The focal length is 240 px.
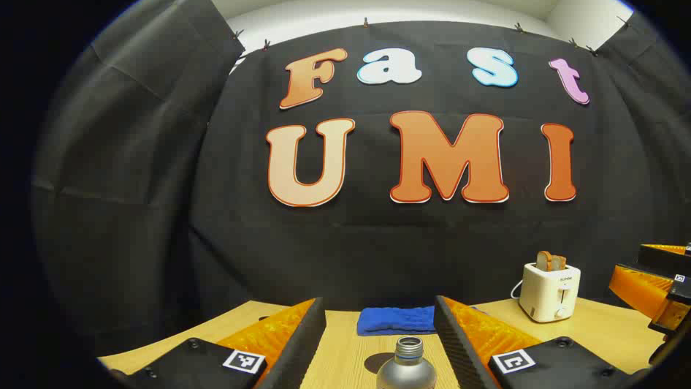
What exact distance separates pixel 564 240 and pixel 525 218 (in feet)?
0.529

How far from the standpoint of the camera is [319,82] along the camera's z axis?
0.768 metres

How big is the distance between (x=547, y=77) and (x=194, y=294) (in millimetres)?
1680

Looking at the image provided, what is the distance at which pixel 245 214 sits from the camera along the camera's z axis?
70.9cm

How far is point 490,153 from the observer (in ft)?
2.001

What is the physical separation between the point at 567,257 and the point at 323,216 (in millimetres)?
774

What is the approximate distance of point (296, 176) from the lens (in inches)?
27.79

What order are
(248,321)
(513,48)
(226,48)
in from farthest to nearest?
1. (226,48)
2. (513,48)
3. (248,321)

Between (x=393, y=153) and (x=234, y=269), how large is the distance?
26.51 inches

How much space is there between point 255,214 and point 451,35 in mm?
1093

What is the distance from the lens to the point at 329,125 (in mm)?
705

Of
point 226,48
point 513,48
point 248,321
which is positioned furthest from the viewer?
point 226,48

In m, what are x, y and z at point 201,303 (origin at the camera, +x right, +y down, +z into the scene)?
(-0.580, 0.464, 0.693)

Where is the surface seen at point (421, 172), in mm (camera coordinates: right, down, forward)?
(217, -74, 640)

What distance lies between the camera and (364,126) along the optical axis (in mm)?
686

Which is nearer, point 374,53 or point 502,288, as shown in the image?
point 502,288

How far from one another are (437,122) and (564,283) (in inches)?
25.06

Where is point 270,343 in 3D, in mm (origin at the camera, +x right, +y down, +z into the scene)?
(-37, 76, 82)

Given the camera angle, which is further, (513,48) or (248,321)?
(513,48)

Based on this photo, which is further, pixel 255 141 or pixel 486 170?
pixel 255 141

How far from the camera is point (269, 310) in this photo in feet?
2.032

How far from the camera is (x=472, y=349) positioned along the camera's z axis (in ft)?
0.217

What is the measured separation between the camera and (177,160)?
0.690m
